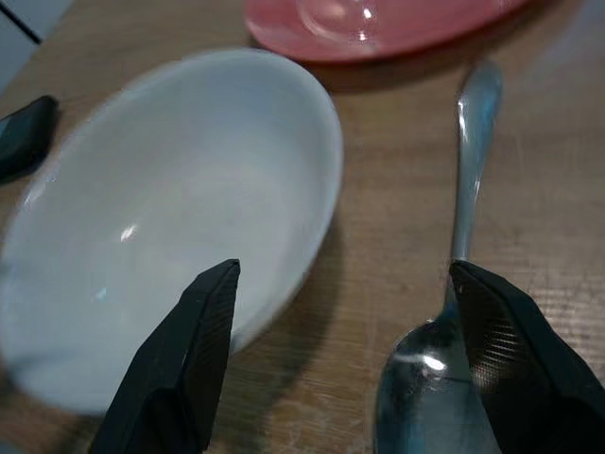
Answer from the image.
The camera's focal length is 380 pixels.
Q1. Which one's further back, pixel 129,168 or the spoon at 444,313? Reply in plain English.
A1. The more distant is pixel 129,168.

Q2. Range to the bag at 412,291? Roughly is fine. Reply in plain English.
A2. I can't see the bag here.

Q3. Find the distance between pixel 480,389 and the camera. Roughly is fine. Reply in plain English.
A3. About 9 centimeters from the camera.

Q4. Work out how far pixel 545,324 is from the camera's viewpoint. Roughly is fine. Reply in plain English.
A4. It's 8 centimeters away.

